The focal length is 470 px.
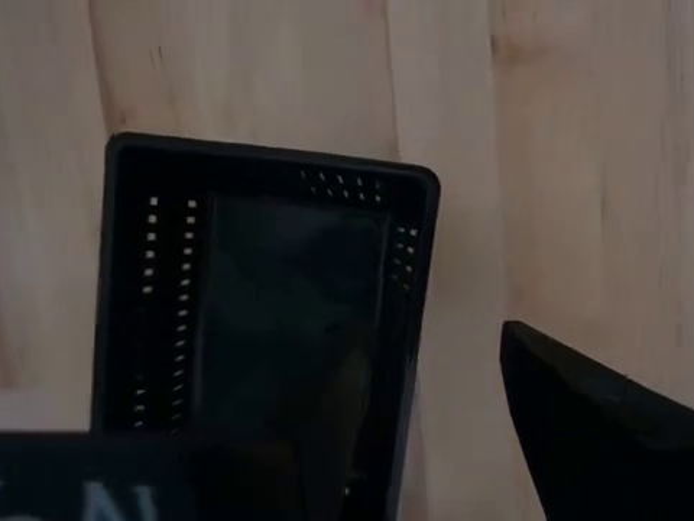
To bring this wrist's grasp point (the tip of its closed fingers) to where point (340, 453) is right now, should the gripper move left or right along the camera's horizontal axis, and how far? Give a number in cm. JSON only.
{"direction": "left", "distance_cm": 2.2}

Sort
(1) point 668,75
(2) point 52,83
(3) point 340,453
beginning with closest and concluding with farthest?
1. (3) point 340,453
2. (1) point 668,75
3. (2) point 52,83

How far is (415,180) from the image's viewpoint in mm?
150

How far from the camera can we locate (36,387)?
0.24m

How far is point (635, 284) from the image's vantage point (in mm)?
198

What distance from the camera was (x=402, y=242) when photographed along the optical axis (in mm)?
197

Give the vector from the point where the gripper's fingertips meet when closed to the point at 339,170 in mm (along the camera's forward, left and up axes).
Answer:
(48, 24, 50)

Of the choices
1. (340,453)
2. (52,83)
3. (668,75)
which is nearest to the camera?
(340,453)

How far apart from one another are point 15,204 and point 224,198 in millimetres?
97

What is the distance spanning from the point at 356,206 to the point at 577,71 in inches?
4.35

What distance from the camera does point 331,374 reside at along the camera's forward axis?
3.01 inches

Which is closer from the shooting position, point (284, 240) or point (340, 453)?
point (340, 453)

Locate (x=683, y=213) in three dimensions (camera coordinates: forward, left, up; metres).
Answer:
(0.191, -0.148, 0.021)

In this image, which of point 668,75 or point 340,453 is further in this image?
point 668,75

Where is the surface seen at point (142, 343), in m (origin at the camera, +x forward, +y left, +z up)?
(0.193, 0.080, -0.033)

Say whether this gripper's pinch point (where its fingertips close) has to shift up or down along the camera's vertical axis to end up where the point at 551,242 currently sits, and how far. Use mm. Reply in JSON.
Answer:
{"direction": "up", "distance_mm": 28}

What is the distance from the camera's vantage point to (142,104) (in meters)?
0.21

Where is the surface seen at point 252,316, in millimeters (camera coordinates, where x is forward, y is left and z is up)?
(221, 43, -26)

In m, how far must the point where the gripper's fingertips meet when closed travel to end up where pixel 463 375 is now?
0.12

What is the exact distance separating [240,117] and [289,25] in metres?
0.04

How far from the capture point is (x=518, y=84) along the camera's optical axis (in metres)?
0.19

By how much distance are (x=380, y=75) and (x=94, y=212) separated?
0.14 meters

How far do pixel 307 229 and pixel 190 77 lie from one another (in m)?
0.08

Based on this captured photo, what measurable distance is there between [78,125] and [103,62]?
29 millimetres

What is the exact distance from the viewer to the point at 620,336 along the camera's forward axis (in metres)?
0.20

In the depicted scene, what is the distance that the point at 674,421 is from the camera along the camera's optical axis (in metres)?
0.06

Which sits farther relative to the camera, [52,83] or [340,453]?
[52,83]
